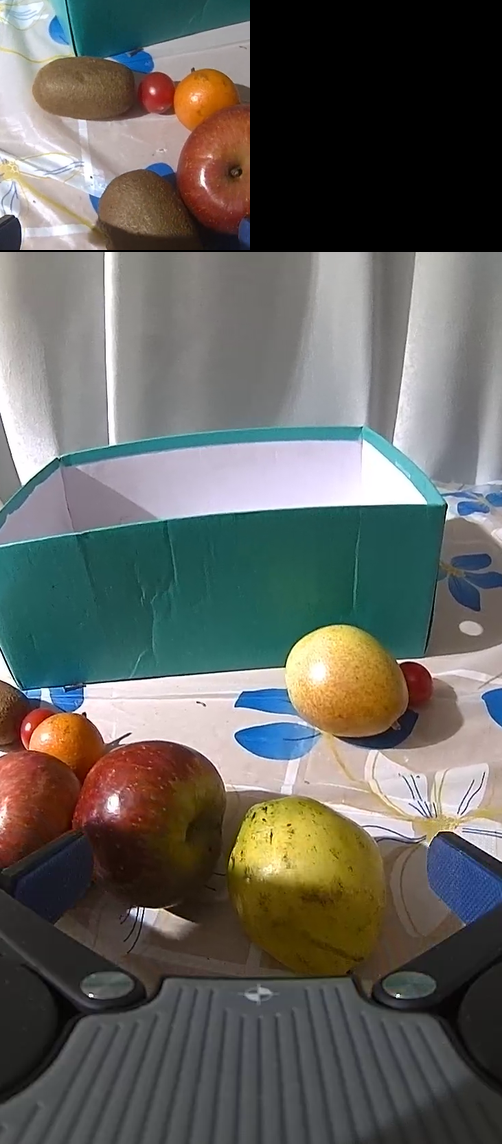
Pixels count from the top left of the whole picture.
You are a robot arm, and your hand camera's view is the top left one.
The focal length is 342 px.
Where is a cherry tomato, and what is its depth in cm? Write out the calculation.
Pixel: (156, 92)
Edges: (154, 113), (158, 72)
Size in the image = √((158 - 154)² + (113 - 72)²) = 41 px
True size ≈ 2.7 cm
Depth = focal length × true size / size in the image = 342 × 2.7 / 41 = 22.5 cm
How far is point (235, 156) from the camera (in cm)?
15.9
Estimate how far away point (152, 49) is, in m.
0.264
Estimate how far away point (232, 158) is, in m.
0.159
